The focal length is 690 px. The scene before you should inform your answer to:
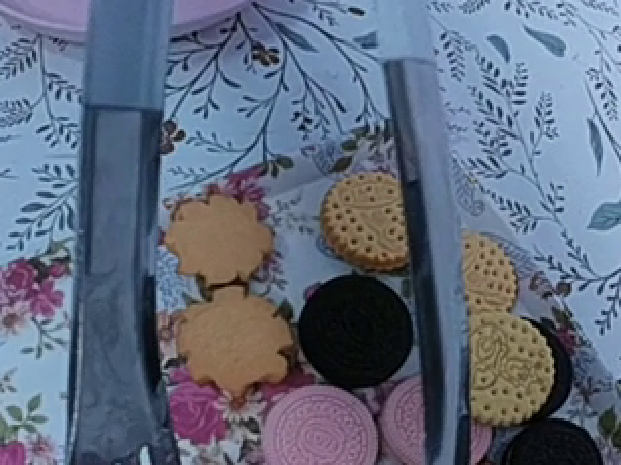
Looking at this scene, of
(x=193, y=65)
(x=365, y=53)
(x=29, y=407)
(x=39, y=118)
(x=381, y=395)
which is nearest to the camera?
(x=29, y=407)

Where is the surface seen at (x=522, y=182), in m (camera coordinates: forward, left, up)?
(0.345, -0.110, 0.026)

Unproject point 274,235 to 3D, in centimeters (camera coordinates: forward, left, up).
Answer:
(30.0, 1.6, -0.1)

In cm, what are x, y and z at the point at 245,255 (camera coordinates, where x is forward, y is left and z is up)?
(27.6, 2.6, -0.9)

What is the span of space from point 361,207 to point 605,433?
150mm

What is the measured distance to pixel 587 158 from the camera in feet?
1.195

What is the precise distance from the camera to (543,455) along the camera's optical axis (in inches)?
10.09

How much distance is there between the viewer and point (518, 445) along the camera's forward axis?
0.844ft

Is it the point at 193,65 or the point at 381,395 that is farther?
the point at 193,65

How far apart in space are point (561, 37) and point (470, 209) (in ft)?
0.573

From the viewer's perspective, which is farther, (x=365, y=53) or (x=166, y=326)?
(x=365, y=53)

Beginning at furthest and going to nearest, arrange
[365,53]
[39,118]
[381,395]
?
[365,53]
[39,118]
[381,395]

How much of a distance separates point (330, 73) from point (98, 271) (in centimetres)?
28.0

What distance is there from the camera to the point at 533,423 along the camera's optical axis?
0.883 ft

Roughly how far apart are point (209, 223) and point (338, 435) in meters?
0.101

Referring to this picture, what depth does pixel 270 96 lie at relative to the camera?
34.5cm

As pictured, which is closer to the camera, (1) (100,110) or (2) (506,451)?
(1) (100,110)

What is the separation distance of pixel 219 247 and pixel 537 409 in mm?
143

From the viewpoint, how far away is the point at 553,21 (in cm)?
42.3

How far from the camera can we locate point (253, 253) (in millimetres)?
277

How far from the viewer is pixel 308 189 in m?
0.316

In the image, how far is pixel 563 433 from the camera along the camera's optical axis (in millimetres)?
262

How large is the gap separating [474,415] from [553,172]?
0.517 feet
